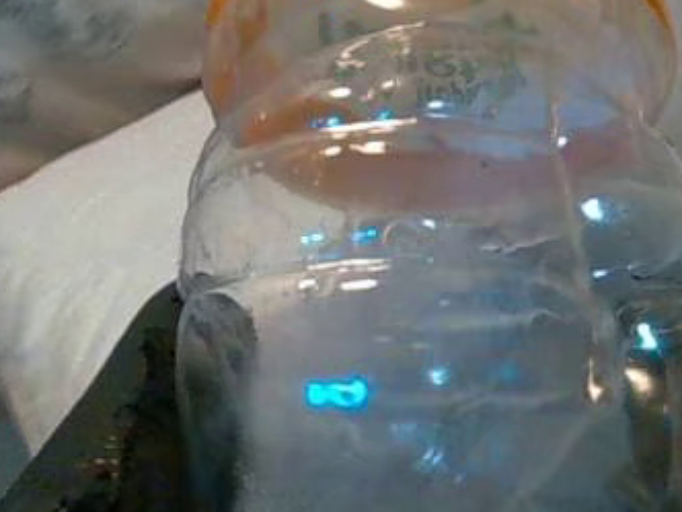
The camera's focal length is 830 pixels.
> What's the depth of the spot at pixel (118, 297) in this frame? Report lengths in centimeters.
53.6 cm
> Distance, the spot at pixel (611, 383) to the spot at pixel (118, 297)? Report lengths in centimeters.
49.6 cm
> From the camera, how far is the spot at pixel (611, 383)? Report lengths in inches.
2.7 in
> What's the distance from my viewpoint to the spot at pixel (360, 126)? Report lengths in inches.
3.0 in
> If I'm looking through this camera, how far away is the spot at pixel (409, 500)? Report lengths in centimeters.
7.0 cm
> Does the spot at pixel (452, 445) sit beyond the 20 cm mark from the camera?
No
